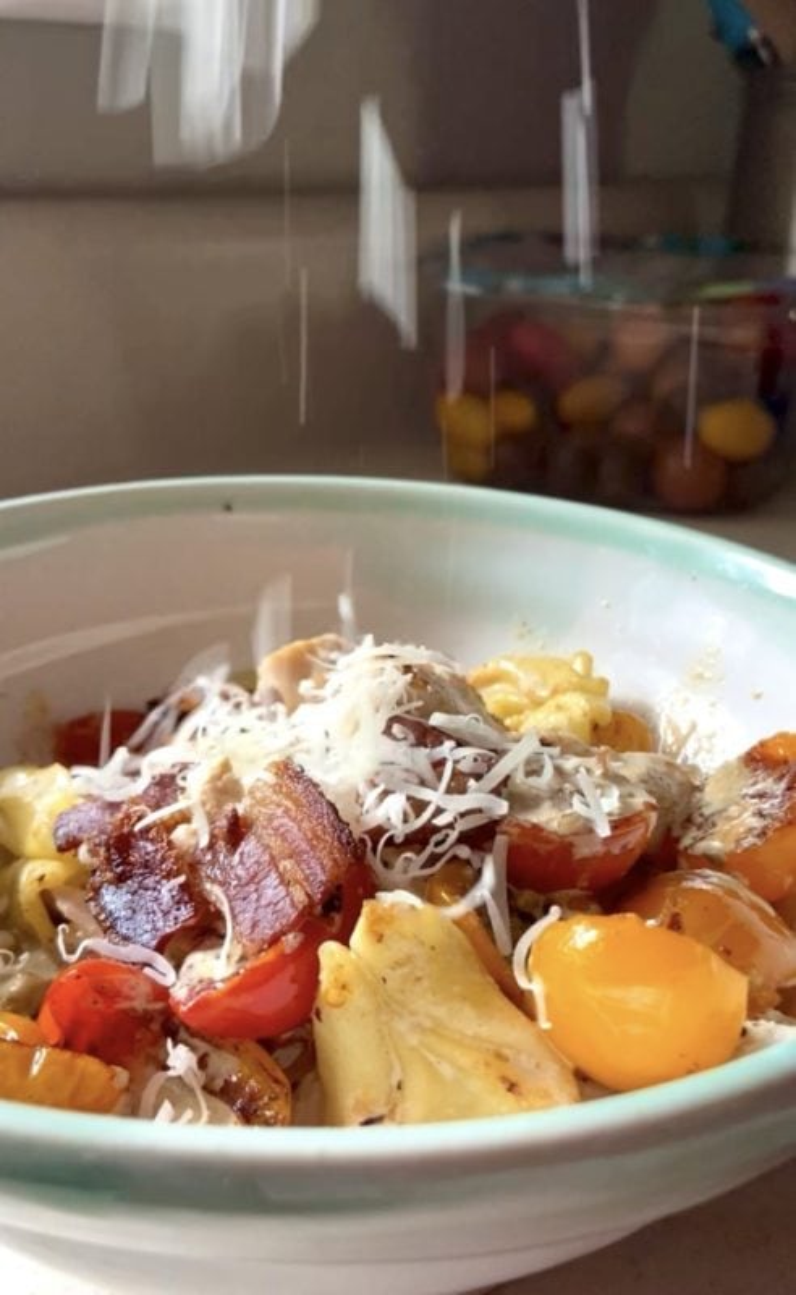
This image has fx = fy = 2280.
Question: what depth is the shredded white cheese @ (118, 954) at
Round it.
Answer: Somewhere near 32 cm.

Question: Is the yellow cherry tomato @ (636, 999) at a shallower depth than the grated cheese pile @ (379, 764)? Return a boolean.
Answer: true

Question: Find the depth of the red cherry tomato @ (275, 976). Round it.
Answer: I'd estimate 30 cm.

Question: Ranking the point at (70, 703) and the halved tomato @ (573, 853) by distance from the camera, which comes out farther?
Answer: It would be the point at (70, 703).

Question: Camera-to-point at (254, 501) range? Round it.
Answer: 45 cm or so.

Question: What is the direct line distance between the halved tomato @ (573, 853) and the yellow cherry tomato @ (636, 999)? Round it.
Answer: ~5 cm

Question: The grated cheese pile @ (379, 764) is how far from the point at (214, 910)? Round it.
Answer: Close to 3 cm.

